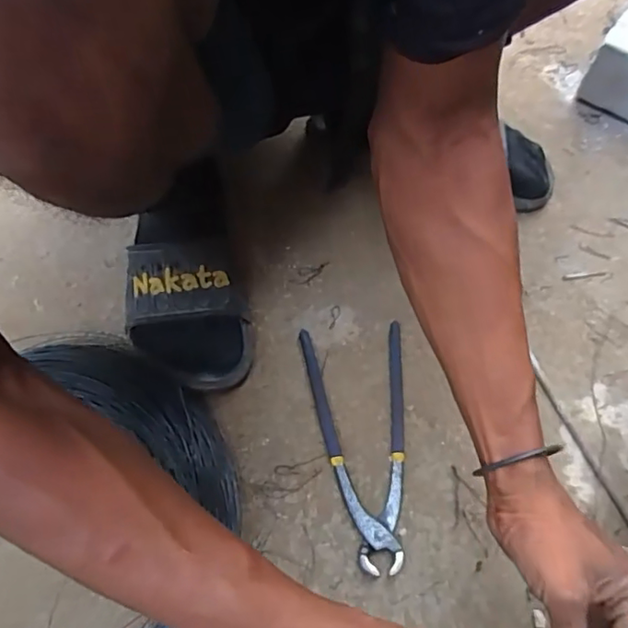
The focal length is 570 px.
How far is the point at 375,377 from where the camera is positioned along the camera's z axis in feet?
1.700

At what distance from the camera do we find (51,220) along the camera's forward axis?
591 mm

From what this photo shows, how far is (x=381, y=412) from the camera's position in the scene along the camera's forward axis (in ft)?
1.647

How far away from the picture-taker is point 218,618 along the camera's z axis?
0.927ft

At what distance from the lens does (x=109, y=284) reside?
0.563 metres

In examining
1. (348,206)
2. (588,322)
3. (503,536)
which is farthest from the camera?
(348,206)

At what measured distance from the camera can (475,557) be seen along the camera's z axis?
1.469 feet

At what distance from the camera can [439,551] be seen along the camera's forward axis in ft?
1.475

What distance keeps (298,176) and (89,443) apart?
40.9 cm

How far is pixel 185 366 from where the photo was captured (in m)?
0.501

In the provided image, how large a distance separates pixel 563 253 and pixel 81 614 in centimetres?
53.8

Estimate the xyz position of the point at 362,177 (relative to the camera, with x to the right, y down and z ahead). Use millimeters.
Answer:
(52, -146, 607)

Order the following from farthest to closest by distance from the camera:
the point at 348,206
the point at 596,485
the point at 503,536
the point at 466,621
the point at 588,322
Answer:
the point at 348,206
the point at 588,322
the point at 596,485
the point at 466,621
the point at 503,536

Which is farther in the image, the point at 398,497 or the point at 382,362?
the point at 382,362

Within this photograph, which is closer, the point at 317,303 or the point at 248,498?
the point at 248,498

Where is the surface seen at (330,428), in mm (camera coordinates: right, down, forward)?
(14, 98, 483)

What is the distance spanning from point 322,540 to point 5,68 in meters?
0.396

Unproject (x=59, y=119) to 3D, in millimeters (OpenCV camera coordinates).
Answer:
(-78, -60, 174)

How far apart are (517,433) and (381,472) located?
0.508 feet

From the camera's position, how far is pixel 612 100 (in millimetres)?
630

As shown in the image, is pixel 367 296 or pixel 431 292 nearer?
pixel 431 292

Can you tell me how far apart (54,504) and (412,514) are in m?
0.290

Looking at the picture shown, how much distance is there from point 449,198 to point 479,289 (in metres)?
0.058
